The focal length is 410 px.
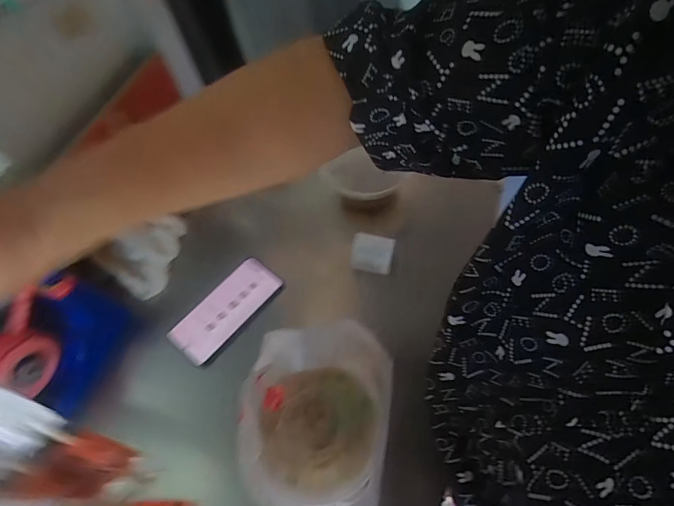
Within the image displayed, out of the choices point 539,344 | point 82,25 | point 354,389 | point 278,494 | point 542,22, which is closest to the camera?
point 542,22

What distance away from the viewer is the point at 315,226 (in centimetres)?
69.8

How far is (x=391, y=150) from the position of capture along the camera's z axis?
0.301m

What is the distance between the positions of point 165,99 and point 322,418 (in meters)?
0.569

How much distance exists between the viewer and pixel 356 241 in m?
0.586

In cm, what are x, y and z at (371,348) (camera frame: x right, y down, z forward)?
(3.5, 9.2, 39.5)

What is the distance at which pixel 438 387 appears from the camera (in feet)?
1.155

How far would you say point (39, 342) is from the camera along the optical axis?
0.502 m

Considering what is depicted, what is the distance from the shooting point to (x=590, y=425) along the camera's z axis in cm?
22.7

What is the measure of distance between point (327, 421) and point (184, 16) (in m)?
0.680

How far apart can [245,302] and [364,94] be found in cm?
39.7

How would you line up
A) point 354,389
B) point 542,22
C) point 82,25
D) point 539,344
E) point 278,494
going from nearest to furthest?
point 542,22, point 539,344, point 278,494, point 354,389, point 82,25

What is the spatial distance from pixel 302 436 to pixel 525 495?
0.222 meters

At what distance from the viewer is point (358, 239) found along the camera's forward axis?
58.7cm

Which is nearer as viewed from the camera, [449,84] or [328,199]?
[449,84]

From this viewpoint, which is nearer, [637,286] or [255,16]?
[637,286]

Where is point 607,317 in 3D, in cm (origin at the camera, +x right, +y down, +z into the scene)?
(14.8, 3.5, 21.3)

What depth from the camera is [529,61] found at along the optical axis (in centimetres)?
19.8

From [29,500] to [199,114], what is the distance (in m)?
0.228

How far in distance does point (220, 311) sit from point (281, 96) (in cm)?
41.2

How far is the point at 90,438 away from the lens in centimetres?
26.1

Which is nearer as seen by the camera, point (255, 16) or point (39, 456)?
point (39, 456)

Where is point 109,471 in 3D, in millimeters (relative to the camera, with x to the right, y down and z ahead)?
(-143, 139, 274)
